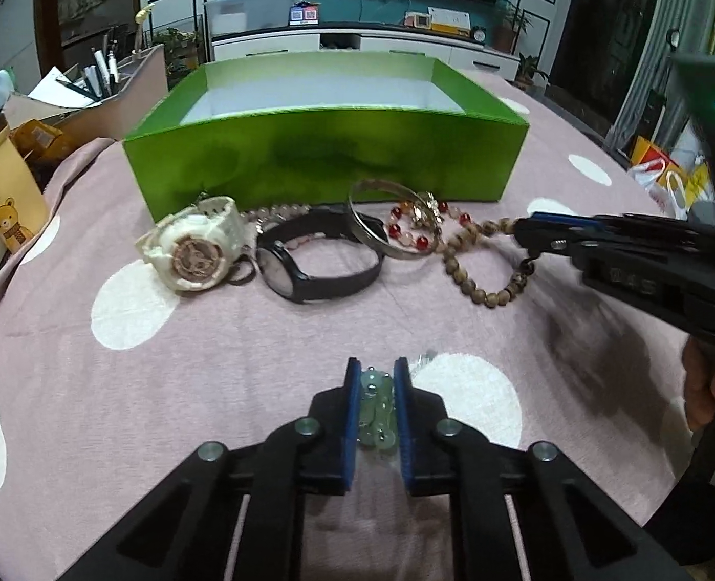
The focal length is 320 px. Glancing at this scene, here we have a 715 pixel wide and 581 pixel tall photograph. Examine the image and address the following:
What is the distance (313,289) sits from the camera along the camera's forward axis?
0.16 m

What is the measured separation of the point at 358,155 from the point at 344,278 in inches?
3.32

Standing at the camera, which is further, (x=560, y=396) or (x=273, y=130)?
(x=273, y=130)

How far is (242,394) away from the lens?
135mm

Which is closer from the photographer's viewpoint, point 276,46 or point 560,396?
point 560,396

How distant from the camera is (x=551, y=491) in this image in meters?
0.05

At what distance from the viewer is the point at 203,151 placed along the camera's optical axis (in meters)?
0.16

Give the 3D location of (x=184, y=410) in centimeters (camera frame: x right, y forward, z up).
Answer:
(-8.3, 12.6, -5.7)

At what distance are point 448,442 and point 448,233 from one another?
0.16 metres

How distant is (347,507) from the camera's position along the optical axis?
4.23 inches

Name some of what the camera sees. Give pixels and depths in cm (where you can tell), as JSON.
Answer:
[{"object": "jade-green charm", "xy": [377, 412], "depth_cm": 12.0}, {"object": "silver bangle", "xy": [376, 218]}, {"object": "black watch", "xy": [315, 269]}, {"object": "cream watch", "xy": [192, 251], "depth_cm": 14.8}, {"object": "pink tablecloth", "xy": [120, 423]}, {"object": "open green box", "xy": [325, 161], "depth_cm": 18.6}]

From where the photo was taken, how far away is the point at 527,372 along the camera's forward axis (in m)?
0.15

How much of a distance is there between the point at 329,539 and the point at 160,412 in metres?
0.10

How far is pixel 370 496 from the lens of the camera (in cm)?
11.1

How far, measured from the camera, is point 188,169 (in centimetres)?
17.0

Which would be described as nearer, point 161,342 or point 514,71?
point 161,342

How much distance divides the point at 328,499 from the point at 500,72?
251.1 cm

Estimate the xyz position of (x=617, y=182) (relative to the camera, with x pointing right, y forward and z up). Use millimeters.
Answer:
(361, 308, 151)
